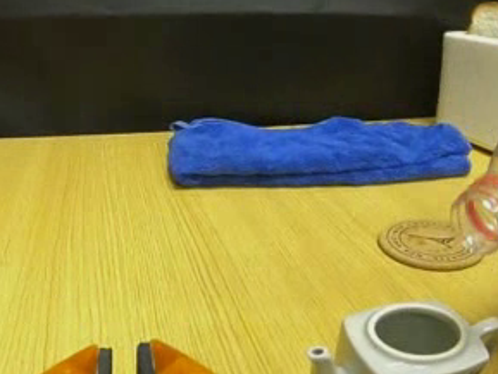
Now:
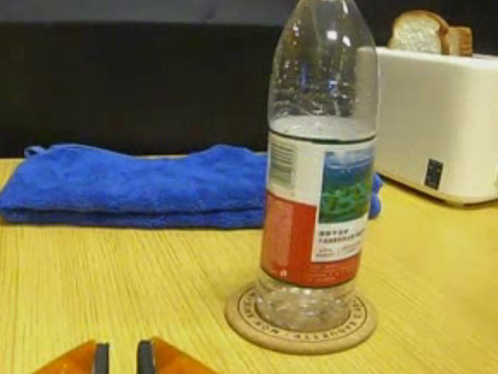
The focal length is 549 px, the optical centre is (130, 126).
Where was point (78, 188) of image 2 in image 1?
[239, 156]
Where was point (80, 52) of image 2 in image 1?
[214, 40]
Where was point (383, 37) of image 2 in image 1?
[464, 24]
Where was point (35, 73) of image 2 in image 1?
[175, 58]
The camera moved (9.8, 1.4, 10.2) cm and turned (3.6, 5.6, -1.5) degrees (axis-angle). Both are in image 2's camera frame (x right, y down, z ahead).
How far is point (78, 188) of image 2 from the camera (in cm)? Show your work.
Match in image 1: (239, 156)
Lens distortion: too large to triangulate
Depth by eye ~ 44.8 cm
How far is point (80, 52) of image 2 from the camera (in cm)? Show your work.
Match in image 1: (214, 40)
Lens distortion: too large to triangulate
Depth by eye ~ 60.5 cm
